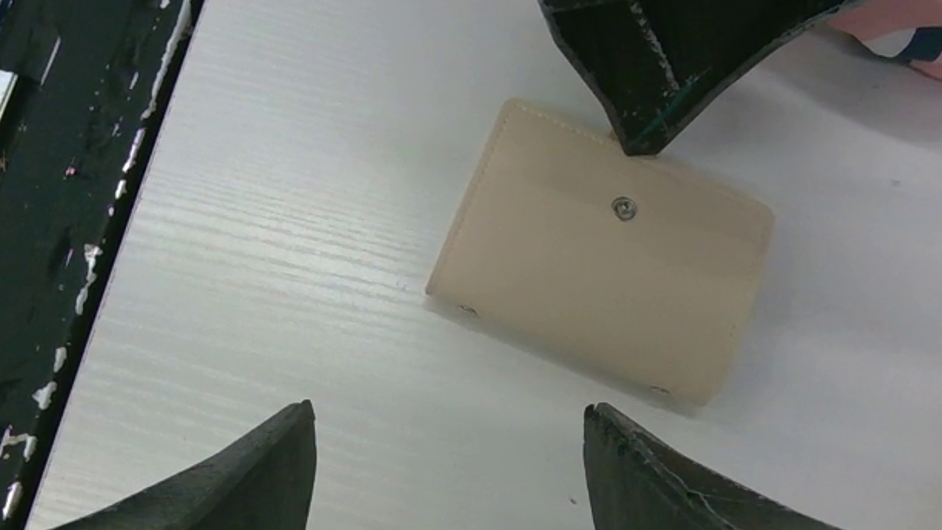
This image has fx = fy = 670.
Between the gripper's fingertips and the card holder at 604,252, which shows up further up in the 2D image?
the card holder at 604,252
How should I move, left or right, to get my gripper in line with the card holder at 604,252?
right
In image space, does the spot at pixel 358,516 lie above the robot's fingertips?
no
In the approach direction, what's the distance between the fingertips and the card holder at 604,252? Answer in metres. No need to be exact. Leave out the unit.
0.08
